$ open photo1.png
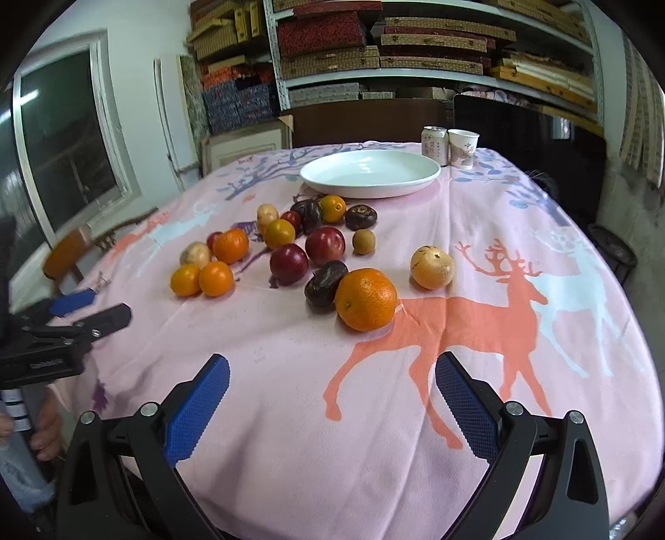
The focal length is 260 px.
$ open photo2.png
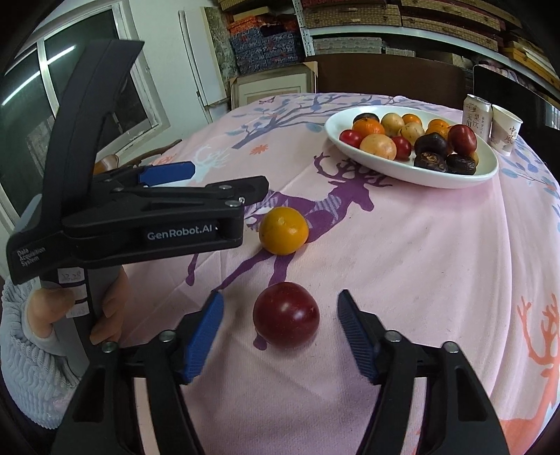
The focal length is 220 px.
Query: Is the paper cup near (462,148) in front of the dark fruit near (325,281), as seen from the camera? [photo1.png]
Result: Nope.
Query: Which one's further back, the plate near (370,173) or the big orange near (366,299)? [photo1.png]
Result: plate
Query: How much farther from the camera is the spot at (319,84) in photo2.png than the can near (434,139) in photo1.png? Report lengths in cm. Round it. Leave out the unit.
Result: 52
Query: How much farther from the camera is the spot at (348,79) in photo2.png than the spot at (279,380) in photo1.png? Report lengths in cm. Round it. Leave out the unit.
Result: 73
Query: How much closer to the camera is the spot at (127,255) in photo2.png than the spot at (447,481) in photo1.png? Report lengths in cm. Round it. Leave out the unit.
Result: 3
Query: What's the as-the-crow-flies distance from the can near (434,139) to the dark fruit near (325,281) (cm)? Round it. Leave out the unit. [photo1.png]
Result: 47
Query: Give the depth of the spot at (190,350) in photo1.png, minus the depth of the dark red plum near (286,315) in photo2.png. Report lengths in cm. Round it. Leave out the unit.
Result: 9
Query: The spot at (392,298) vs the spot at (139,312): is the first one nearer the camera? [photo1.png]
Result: Yep.
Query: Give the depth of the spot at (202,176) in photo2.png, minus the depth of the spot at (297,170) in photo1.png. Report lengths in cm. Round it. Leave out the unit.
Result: -25
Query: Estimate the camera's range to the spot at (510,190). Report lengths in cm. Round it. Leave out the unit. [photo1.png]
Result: 35
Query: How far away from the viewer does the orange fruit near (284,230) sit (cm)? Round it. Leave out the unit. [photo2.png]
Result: 15
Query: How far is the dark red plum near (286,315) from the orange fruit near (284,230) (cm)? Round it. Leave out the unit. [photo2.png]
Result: 6
